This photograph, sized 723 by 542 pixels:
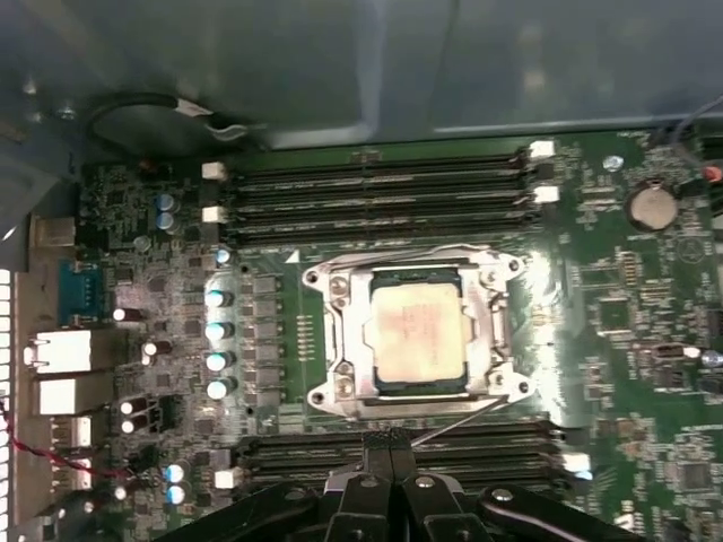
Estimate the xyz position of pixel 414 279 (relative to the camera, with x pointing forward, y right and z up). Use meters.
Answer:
(0.205, 0.025, -0.002)

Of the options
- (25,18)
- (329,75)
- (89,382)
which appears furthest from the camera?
(89,382)

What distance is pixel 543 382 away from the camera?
8.05 inches

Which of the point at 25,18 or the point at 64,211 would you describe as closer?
the point at 25,18

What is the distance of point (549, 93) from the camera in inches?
7.01

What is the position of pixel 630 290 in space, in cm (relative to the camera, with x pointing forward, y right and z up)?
(20.8, 12.7, -0.7)

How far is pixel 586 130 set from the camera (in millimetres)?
215

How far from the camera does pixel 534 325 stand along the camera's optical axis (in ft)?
0.679

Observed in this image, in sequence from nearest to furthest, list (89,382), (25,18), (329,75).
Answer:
1. (25,18)
2. (329,75)
3. (89,382)

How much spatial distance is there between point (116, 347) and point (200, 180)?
87 millimetres

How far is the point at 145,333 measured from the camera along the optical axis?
0.211 m

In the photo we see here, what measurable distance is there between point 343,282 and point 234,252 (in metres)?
0.055

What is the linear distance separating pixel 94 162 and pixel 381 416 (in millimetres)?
184

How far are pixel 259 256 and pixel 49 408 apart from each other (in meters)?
0.106

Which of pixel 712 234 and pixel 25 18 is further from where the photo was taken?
pixel 712 234

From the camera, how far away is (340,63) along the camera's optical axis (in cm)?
15.1

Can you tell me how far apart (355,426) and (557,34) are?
0.560 ft

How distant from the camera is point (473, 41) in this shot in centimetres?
14.2

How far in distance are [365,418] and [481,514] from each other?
10.1cm

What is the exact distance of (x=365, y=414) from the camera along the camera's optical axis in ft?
0.669

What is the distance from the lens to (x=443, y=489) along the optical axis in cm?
10.9

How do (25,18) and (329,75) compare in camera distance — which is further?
(329,75)

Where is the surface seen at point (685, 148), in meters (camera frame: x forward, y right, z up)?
(0.211, 0.155, 0.061)
